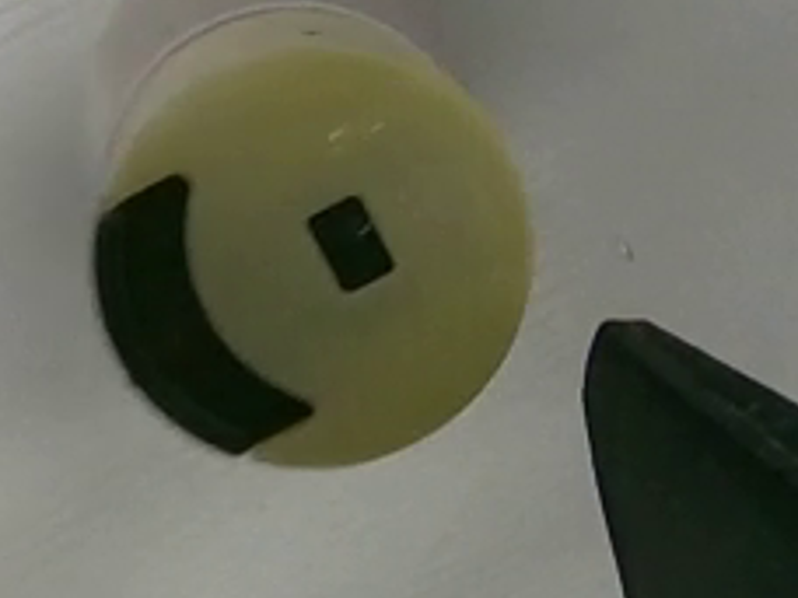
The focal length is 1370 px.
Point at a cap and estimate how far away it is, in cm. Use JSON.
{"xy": [334, 243], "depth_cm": 13.6}
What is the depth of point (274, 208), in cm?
13.5
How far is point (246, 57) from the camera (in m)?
0.136
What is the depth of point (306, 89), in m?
0.132
